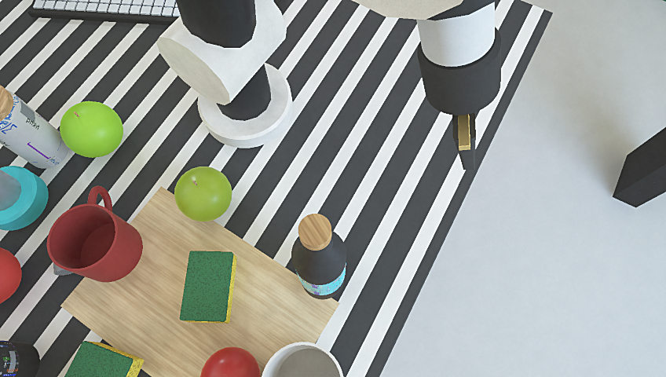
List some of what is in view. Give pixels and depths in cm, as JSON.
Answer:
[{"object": "sponge", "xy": [209, 287], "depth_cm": 58.0}, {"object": "mug", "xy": [93, 240], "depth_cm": 63.1}, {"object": "bottle", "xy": [319, 257], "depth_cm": 43.2}]

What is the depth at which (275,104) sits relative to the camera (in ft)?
2.215

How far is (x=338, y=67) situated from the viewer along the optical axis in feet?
2.430

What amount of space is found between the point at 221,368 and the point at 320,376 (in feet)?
0.414

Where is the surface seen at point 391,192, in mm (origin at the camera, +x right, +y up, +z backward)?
(86, -6, -658)

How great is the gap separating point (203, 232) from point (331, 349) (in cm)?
24.3

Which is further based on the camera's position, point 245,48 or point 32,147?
point 32,147

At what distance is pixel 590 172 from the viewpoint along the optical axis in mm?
1687

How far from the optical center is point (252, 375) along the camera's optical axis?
0.520m

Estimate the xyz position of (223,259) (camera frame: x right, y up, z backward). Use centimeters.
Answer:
(-14.6, -9.5, -59.3)

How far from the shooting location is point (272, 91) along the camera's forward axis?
0.684 meters

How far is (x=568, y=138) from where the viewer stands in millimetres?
1741

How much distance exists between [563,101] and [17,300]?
1.881 m

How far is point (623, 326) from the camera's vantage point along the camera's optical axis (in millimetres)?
1481

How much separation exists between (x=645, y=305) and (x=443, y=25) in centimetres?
164.8

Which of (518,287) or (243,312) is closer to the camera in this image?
(243,312)

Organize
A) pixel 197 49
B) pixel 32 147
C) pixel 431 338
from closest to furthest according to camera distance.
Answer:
pixel 197 49
pixel 32 147
pixel 431 338

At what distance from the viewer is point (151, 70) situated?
743mm
